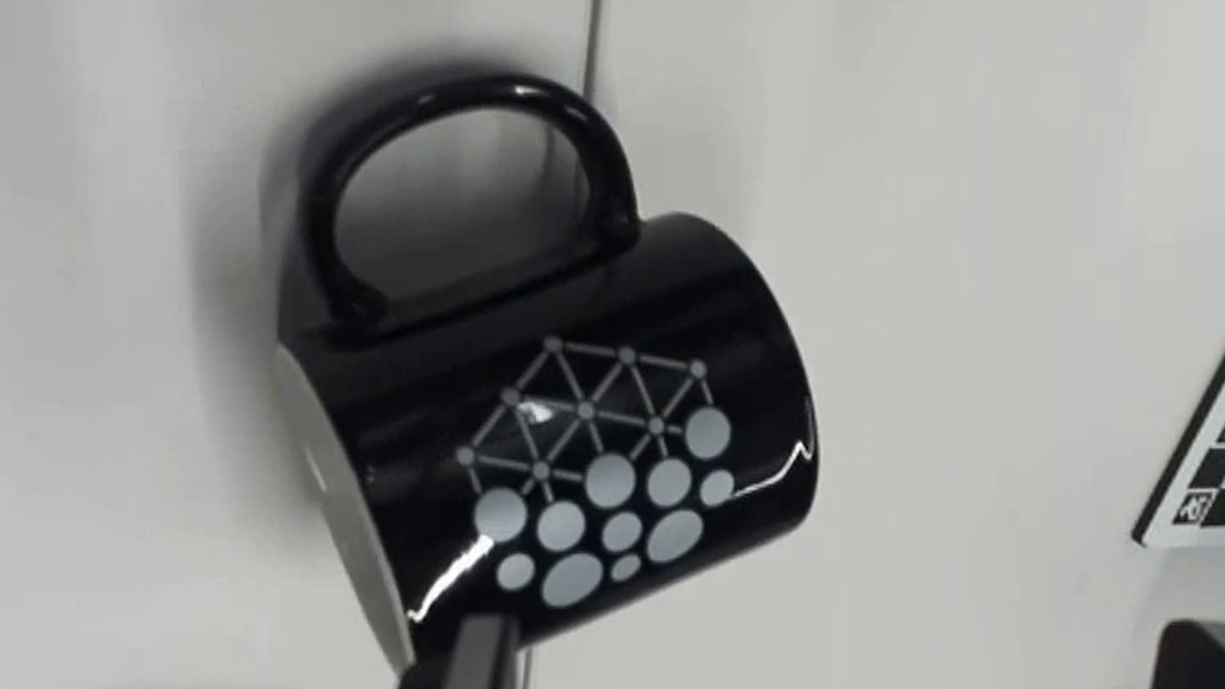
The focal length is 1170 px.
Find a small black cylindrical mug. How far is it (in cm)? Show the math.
Location: (552, 418)
Opposite edges: (414, 94), (632, 599)
Apparent size = sqrt((632 - 414)**2 + (599 - 94)**2) = 550 px
Actual size ~ 11.8 cm
Depth = focal length * actual size / apparent size = 1170 * 11.8 / 550 = 25.1 cm
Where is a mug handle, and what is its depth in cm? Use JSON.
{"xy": [509, 91], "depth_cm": 25.5}
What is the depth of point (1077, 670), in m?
0.580
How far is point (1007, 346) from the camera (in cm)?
41.3
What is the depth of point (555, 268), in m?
0.250
